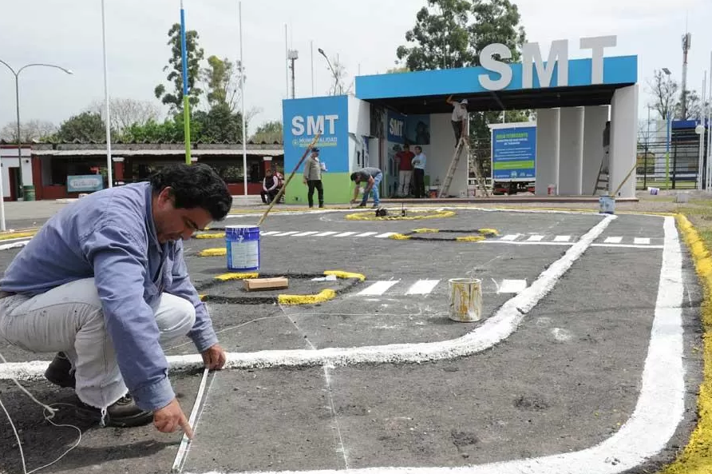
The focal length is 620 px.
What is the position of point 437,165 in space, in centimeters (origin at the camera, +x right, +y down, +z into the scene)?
(383, -336, 2939)

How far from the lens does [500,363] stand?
3.78m

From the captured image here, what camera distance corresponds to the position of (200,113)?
58.1 m

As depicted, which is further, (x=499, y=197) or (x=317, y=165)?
(x=499, y=197)

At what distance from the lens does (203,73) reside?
5808 centimetres

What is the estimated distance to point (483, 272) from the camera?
7114 millimetres

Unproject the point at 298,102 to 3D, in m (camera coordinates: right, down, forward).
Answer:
(-2.18, -5.14, 23.92)

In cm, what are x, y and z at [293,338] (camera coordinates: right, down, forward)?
(-44, 71, 438)

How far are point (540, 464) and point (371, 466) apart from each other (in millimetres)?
682

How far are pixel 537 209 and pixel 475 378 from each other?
1551 cm

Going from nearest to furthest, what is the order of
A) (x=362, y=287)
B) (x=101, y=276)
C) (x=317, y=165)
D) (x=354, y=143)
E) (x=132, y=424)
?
(x=101, y=276) < (x=132, y=424) < (x=362, y=287) < (x=317, y=165) < (x=354, y=143)

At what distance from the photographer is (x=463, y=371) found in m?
3.66

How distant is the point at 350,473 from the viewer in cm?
247

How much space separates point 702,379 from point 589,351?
2.37ft

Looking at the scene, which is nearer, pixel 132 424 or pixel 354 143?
pixel 132 424

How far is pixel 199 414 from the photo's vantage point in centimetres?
308

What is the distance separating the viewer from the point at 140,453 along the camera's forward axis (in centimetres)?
270

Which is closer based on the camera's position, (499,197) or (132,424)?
(132,424)

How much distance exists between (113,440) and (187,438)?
36cm

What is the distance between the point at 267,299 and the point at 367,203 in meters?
16.9

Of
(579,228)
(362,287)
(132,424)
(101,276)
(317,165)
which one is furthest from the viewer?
(317,165)

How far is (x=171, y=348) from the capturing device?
4.21 meters

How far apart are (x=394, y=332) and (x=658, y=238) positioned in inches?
305
